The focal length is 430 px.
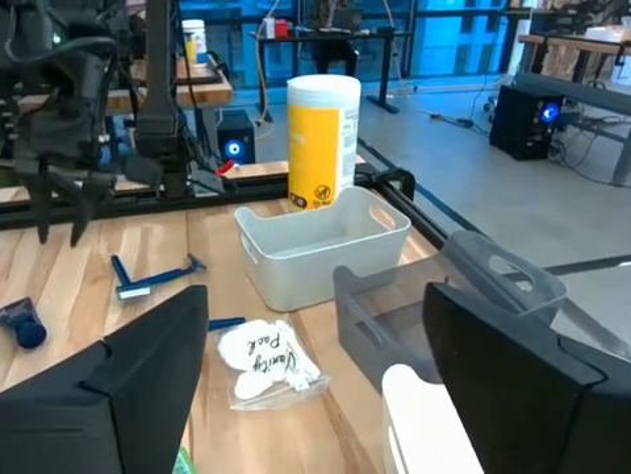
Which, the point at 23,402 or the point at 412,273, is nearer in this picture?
the point at 23,402

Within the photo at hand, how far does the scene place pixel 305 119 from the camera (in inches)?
24.21

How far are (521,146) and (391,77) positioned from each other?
2260mm

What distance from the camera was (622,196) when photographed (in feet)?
9.752

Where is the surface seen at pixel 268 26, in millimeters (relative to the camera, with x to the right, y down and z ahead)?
(-482, -2133, 4316)

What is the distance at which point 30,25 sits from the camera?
0.360 m

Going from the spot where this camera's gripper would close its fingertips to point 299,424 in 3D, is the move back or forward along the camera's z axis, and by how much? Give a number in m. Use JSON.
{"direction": "forward", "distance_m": 0.263}

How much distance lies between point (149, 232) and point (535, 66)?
3950 millimetres

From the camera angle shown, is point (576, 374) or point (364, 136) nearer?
point (576, 374)

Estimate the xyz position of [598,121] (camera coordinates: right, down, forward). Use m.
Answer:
(2.190, -0.893, 3.467)

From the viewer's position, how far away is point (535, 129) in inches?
137.69

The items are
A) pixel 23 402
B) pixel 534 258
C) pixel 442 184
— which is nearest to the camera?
pixel 23 402

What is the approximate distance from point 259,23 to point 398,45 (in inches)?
66.75

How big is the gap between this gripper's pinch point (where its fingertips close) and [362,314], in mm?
284

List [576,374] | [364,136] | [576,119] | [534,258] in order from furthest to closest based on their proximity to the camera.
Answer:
[364,136]
[576,119]
[534,258]
[576,374]

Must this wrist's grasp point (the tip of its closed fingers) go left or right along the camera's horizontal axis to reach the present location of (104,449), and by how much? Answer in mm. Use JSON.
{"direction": "left", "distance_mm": 31}

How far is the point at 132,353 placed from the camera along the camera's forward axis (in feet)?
0.220

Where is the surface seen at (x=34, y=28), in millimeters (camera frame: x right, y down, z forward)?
(-250, -185, 360)

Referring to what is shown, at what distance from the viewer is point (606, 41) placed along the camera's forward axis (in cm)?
317.5

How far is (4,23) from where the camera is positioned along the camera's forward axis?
1.180 ft

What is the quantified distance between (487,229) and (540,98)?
4.971 ft

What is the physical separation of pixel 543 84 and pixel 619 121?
0.606 m

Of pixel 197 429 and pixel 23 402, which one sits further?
pixel 197 429

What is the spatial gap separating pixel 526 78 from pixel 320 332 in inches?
151.81

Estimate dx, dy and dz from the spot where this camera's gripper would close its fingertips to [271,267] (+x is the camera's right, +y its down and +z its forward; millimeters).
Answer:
(-51, 15, 354)

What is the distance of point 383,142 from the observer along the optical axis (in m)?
3.952

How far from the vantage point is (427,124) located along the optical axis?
14.720 ft
